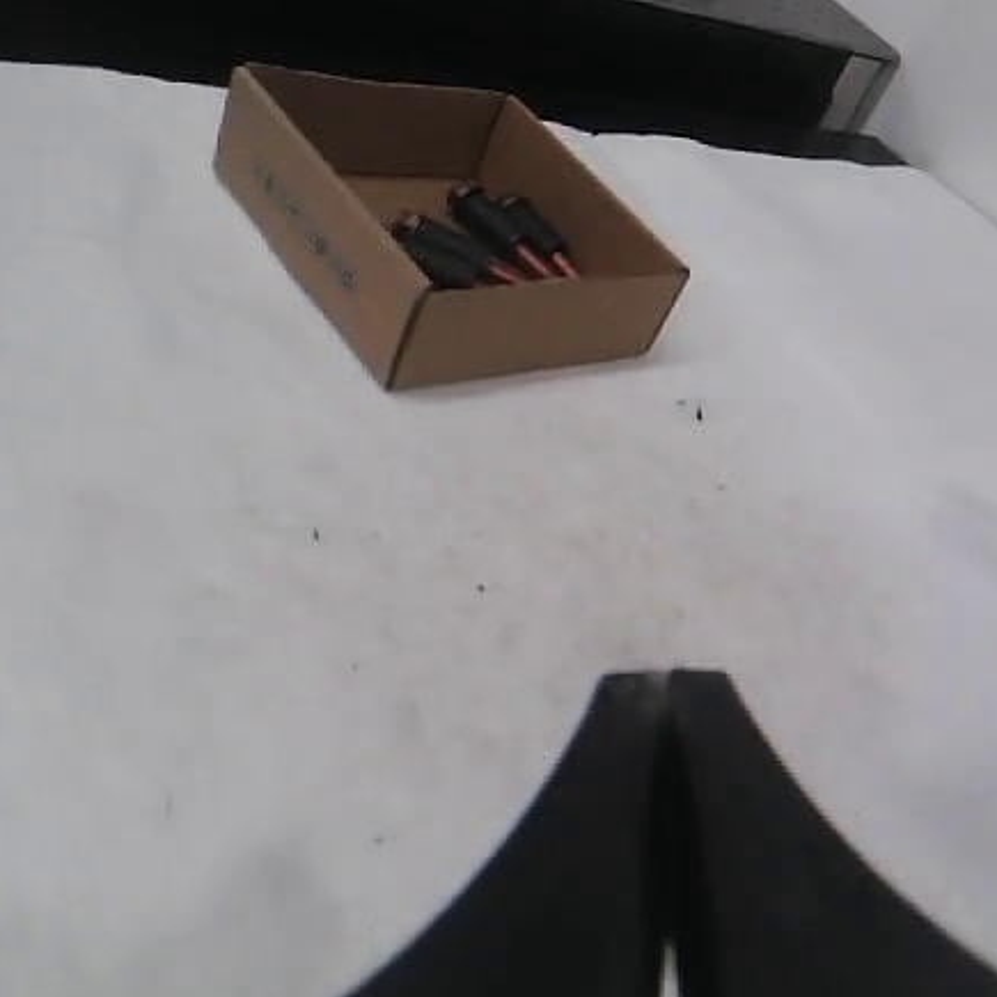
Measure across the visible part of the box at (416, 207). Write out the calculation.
Actual size ≈ 17.7 cm
Endpoints: (276, 67), (574, 365)
Apparent size = √((574 - 276)² + (365 - 67)²) = 421 px
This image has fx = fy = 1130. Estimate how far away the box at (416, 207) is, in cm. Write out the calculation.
Depth = focal length · actual size / apparent size = 1130 · 17.7 / 421 = 47.5 cm
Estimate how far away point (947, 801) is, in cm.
40.4
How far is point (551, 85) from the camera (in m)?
0.782
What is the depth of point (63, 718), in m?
0.287
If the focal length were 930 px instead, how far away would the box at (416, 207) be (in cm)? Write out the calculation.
Depth = focal length · actual size / apparent size = 930 · 17.7 / 421 = 39.1 cm
